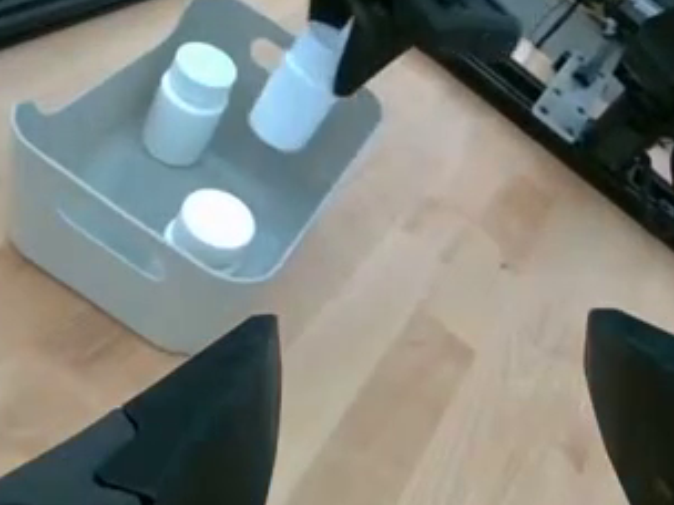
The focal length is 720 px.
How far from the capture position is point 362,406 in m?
0.40

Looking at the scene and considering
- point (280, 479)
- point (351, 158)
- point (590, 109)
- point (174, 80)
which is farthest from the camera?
point (590, 109)

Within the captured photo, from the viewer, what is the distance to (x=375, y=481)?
1.238ft

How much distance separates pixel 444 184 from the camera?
1.850 feet

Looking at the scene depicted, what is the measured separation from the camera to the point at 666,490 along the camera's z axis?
0.08m

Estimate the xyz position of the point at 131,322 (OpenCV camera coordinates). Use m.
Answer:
(-0.101, 0.034, 0.360)

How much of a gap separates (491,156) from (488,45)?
1.024 ft

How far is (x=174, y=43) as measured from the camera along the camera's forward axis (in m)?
0.43

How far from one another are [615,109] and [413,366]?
1.181 ft

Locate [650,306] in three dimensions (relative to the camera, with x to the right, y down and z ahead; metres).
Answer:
(0.261, 0.045, 0.589)

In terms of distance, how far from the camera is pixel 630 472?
3.62 inches

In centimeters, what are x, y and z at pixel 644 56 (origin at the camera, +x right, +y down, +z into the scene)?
(26.6, -17.0, 60.3)

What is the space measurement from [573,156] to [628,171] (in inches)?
2.25

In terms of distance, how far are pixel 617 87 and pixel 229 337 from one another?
64.9 centimetres

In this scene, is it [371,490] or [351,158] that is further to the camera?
[351,158]

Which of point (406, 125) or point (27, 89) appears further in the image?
point (406, 125)

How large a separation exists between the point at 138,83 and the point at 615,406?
1.244 feet

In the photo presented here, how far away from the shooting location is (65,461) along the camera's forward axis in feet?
0.22

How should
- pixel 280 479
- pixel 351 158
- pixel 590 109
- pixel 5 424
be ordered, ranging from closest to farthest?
pixel 5 424
pixel 280 479
pixel 351 158
pixel 590 109

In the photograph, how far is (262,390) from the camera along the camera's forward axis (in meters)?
0.09

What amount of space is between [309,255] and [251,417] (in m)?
0.37

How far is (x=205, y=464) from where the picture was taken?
73mm

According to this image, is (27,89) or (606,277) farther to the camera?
(606,277)
